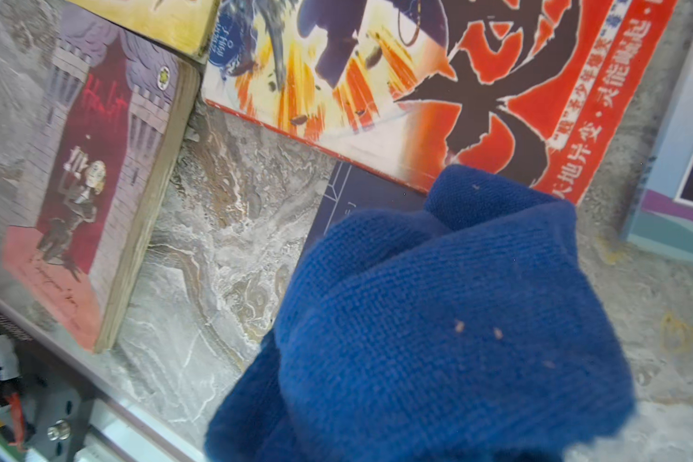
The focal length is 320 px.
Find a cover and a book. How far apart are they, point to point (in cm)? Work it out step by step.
Cover: at (167, 15), depth ≈ 19.5 cm
Book: at (120, 89), depth ≈ 21.4 cm
Difference in the image plane ≈ 5.5 cm
Depth difference = 21.4 − 19.5 = 1.9 cm
Total distance = √(difference in the image plane² + depth difference²) = √(5.5² + 1.9²) = 5.8 cm
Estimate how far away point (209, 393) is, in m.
0.214
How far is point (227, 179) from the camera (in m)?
0.204
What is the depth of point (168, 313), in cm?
22.2
